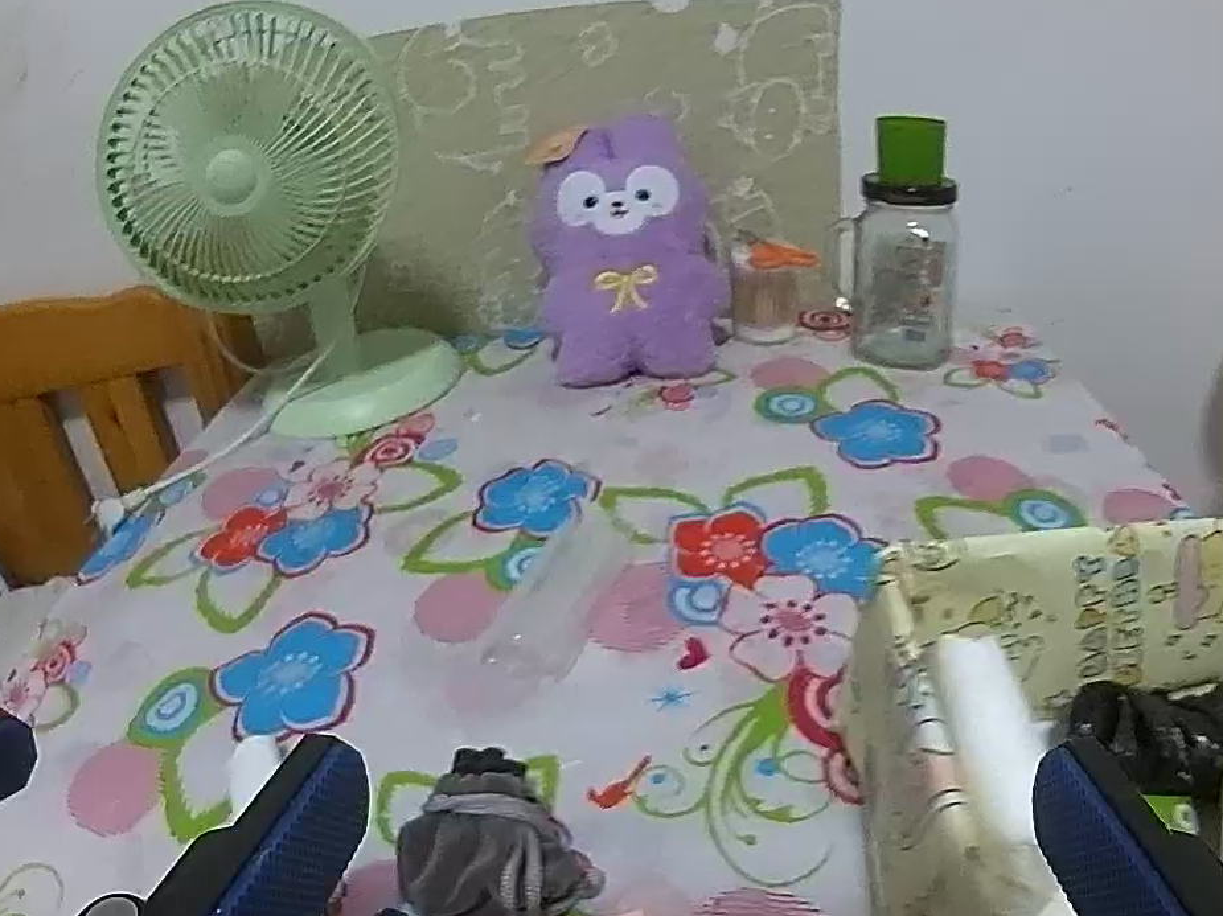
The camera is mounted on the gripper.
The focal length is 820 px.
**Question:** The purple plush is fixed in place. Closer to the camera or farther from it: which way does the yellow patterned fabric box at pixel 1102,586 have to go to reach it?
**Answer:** farther

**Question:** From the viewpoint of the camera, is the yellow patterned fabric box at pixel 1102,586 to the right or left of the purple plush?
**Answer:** right

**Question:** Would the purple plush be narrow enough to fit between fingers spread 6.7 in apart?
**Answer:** yes

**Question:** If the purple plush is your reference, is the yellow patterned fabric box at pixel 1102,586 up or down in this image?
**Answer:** down

